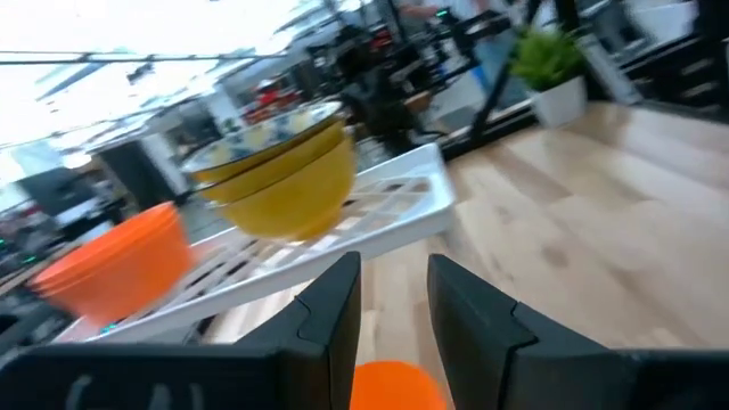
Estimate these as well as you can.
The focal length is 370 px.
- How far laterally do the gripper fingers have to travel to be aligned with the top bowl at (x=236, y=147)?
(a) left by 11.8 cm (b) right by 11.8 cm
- (a)
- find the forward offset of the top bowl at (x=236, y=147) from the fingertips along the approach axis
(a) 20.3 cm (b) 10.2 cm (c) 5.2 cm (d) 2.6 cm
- (a)
